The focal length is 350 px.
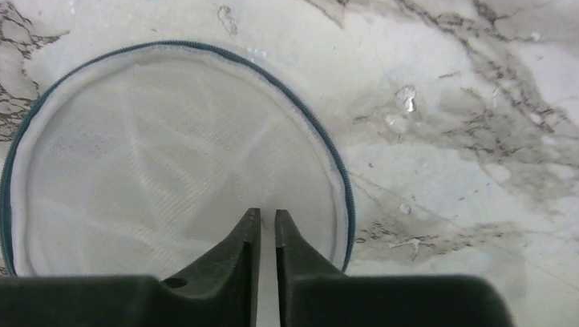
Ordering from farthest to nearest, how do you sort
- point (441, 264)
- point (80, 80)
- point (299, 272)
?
point (441, 264)
point (80, 80)
point (299, 272)

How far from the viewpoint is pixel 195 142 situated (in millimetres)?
157

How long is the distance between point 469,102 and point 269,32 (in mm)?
95

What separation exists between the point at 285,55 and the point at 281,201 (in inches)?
2.60

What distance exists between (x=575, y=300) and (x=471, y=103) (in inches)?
4.75

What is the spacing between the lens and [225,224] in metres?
0.17

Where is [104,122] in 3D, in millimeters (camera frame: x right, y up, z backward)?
(-84, 19, -155)

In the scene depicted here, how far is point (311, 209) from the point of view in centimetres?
16.6

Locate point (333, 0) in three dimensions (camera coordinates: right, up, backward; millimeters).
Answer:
(18, 69, -148)

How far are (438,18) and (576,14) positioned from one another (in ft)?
0.20

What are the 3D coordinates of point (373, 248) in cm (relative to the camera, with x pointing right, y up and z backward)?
(4.1, -4.2, -17.2)

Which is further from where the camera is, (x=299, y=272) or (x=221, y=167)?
(x=221, y=167)

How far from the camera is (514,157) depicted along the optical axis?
0.16 metres

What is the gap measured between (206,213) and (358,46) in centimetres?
10.2

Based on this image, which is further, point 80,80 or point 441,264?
point 441,264

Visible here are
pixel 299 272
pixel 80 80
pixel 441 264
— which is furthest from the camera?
pixel 441 264

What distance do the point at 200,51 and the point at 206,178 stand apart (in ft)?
0.18

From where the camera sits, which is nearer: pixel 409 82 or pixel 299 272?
pixel 299 272

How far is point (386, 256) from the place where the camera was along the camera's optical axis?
0.17 metres

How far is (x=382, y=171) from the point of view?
164 millimetres

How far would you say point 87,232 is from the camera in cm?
16.5

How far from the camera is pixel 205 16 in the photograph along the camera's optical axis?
0.15 m

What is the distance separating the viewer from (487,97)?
0.518 feet
